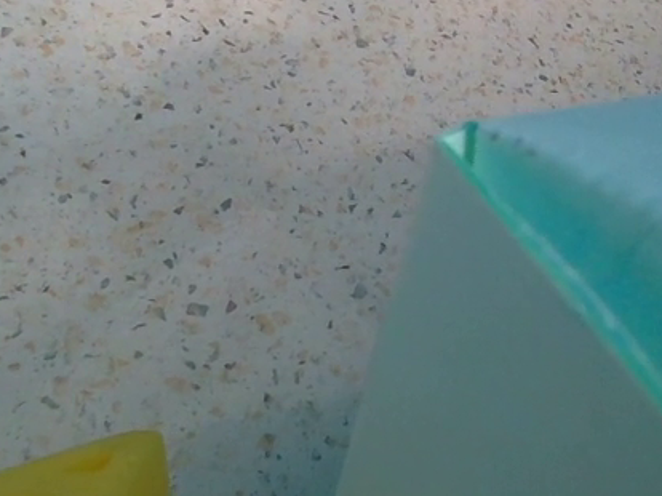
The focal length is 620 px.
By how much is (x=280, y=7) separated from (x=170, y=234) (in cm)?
8.5

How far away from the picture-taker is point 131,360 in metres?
0.13

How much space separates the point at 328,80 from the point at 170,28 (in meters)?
0.05

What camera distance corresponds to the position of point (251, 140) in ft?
0.54

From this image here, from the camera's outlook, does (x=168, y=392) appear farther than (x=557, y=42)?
No

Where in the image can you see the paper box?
(542, 476)

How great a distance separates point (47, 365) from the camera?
0.12 metres

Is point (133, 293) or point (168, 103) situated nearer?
point (133, 293)

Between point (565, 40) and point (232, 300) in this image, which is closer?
point (232, 300)

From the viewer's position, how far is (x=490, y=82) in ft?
0.67

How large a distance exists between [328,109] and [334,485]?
100 mm

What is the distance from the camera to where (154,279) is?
13.9 centimetres

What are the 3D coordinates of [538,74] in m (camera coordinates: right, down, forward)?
(0.070, -0.059, 0.212)

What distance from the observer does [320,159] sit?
16.8 centimetres

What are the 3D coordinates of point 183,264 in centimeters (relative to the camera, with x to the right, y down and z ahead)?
(-3.4, 0.4, 14.3)

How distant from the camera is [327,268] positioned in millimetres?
155

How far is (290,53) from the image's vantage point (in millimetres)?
180

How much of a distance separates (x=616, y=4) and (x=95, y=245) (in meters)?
0.22
